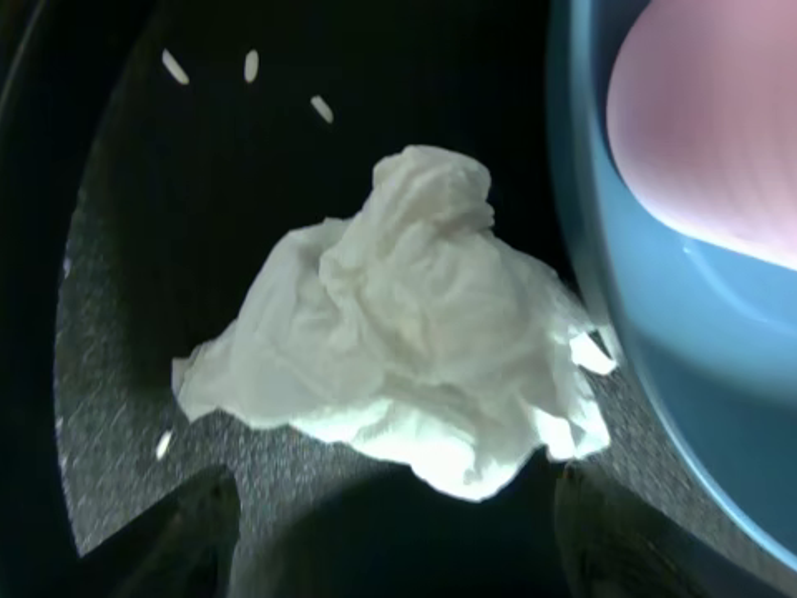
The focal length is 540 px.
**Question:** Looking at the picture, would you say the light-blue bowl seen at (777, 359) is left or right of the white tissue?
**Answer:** right

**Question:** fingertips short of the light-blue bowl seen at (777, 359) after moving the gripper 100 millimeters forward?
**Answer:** nope

